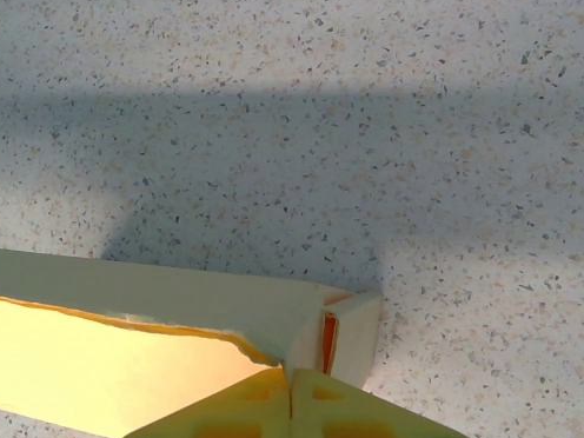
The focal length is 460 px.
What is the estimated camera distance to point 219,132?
0.796ft

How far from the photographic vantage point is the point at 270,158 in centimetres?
23.3

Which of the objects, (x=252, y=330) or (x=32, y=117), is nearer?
(x=252, y=330)

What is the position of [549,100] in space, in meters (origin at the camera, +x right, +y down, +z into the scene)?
(0.111, -0.051, 0.200)

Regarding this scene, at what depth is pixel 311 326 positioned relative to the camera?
0.378 ft

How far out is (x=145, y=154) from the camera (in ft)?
0.833

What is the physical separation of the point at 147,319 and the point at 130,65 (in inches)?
7.74

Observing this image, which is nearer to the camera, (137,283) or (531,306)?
(137,283)

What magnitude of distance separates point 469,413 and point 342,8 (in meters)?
0.198

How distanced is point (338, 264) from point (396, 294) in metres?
0.030

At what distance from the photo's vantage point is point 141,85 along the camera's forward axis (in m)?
0.260

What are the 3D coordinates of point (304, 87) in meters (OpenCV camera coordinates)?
(0.006, -0.066, 0.232)

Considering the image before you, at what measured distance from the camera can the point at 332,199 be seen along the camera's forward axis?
222 millimetres

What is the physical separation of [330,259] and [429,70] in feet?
0.328

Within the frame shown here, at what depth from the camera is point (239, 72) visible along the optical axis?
0.243 meters

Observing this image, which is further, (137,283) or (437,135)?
(437,135)

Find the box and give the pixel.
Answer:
(84, 347)

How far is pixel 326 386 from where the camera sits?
0.082m
